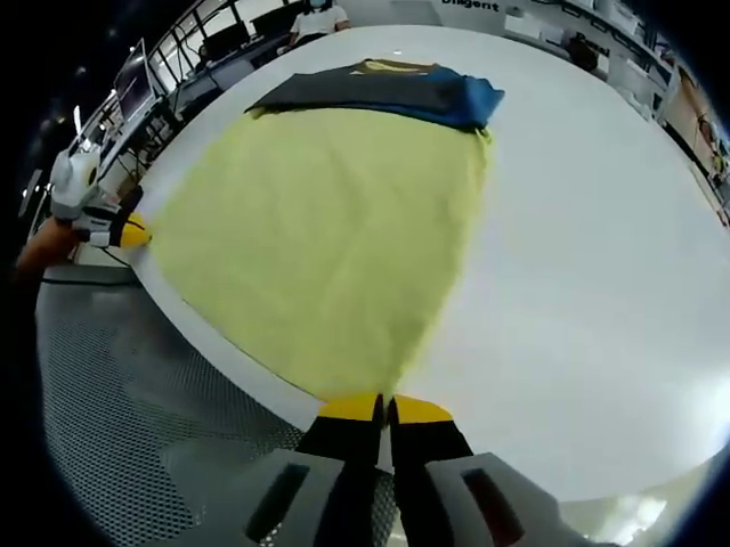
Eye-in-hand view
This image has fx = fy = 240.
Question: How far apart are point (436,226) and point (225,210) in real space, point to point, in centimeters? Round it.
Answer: It comes to 19 cm.

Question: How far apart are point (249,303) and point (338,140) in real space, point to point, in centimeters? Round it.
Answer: It comes to 17 cm.

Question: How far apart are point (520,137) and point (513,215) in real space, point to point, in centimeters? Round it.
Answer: It comes to 12 cm.

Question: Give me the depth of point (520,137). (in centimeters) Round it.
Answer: 18 cm.

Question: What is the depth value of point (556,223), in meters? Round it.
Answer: The camera is 0.14 m from point (556,223).

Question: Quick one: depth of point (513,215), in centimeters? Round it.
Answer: Somewhere near 15 cm.

